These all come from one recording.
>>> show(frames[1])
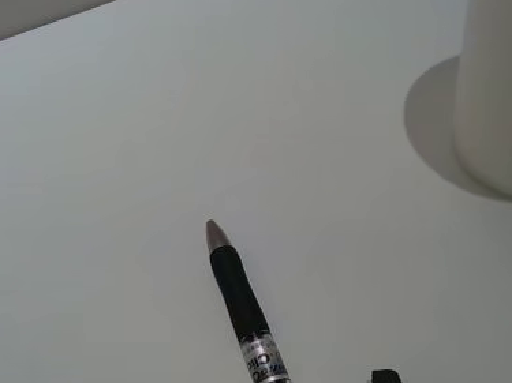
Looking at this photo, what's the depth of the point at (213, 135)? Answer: 22.7 centimeters
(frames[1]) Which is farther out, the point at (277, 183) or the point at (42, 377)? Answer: the point at (277, 183)
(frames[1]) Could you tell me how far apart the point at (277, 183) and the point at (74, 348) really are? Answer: 9.5 centimeters
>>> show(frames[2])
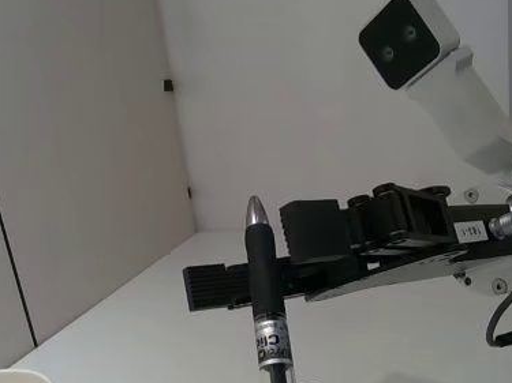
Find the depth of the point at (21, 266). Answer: 55.2 centimeters
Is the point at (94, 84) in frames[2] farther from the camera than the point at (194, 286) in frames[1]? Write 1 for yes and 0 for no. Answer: 1
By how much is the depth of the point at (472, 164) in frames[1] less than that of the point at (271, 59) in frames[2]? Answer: 65.9 centimeters
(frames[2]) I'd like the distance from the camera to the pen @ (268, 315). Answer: 17.9 centimeters
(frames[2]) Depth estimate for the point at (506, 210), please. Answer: 25.7 centimeters
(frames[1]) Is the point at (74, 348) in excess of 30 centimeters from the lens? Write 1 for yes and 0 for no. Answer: 0
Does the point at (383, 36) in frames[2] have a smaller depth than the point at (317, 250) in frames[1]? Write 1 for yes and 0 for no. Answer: 0
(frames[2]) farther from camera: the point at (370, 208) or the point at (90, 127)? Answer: the point at (90, 127)
